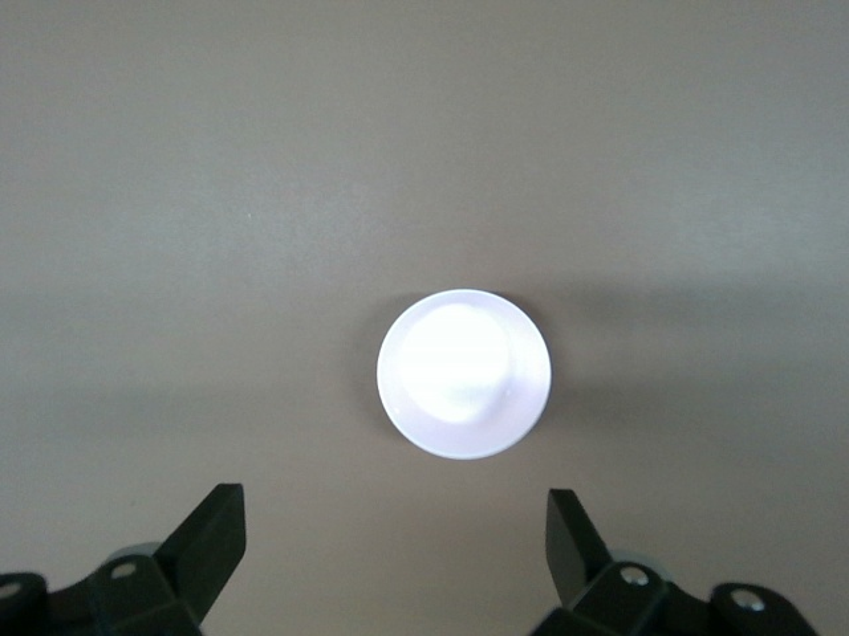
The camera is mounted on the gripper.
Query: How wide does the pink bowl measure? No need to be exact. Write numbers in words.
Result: One hundred twenty-five millimetres.
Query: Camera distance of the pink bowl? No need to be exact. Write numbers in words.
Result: Three hundred ninety-one millimetres.
